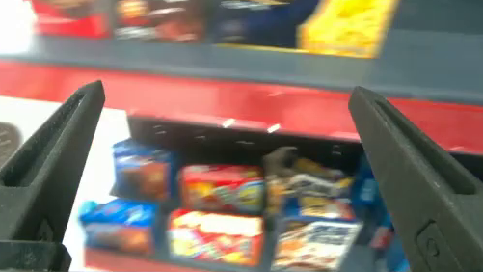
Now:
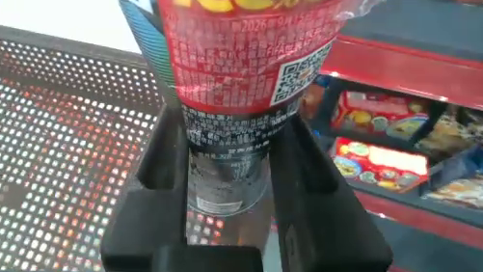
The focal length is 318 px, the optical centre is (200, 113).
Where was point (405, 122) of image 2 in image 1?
[244, 188]
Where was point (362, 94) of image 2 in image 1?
[201, 164]
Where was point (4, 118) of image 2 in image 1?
out of view
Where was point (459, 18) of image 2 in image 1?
[156, 52]
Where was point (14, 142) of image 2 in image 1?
out of view
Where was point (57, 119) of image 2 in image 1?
out of view
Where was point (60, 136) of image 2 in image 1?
out of view
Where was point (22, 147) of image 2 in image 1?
out of view
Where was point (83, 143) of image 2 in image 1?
out of view
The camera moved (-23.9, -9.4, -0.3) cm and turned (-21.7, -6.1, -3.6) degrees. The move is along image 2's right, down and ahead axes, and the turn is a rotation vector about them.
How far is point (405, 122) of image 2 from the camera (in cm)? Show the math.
Match in image 1: (244, 188)
Lens distortion: small
Without the rotation = (244, 188) rotated by (21.7, 6.1, 3.6) degrees = (277, 70)
Parallax in x = 277 - 405 = -128 px
Pixels from centre = 277 - 200 = 77 px
Depth = (focal length * move right - pixels from centre * move ahead) / parallax = (318 * (-23.9) - 77 * (-0.3)) / (-128) = (-7600.2 - (-23.1)) / (-128) = -7577.1 / (-128) = 59.2 cm
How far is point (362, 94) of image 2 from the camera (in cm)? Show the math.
Match in image 1: (201, 164)
Lens distortion: small
Without the rotation = (201, 164) rotated by (21.7, 6.1, 3.6) degrees = (236, 43)
Parallax in x = 236 - 362 = -126 px
Pixels from centre = 236 - 200 = 36 px
Depth = (focal length * move right - pixels from centre * move ahead) / parallax = (318 * (-23.9) - 36 * (-0.3)) / (-126) = (-7600.2 - (-10.8)) / (-126) = -7589.4 / (-126) = 60.2 cm
